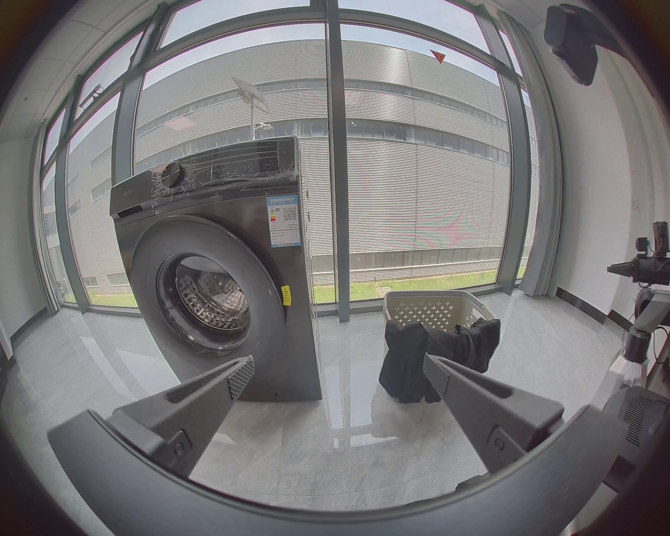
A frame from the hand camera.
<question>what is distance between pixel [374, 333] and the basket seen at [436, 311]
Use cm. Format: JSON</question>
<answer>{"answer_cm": 39.2}</answer>
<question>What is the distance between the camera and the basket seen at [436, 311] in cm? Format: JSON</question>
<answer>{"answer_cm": 69.6}</answer>
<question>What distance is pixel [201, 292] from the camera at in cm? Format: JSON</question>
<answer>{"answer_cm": 46.6}</answer>
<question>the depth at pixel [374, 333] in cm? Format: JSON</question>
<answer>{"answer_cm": 96.9}</answer>
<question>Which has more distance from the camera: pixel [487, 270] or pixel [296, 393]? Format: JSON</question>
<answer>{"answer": "pixel [487, 270]"}</answer>
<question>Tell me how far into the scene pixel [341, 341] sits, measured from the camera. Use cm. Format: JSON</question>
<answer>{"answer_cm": 92.5}</answer>
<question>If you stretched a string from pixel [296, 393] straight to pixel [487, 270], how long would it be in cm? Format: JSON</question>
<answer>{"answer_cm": 169.0}</answer>
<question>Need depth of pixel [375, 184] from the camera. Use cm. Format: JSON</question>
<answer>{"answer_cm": 97.9}</answer>
